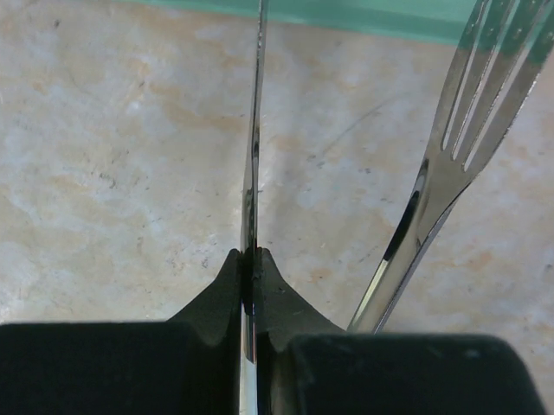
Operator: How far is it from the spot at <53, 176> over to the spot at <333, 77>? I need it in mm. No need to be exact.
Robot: 150 mm
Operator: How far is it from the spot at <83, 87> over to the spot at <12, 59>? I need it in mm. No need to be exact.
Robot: 31 mm
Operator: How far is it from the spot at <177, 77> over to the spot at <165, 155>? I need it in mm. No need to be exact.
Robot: 39 mm
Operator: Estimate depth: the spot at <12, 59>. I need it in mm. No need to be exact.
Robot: 156 mm
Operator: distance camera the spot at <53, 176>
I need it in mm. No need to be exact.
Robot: 180 mm
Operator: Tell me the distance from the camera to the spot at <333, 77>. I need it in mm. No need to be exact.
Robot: 190 mm
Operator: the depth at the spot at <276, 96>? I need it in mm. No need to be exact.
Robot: 188 mm
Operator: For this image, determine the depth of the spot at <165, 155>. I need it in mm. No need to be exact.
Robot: 188 mm
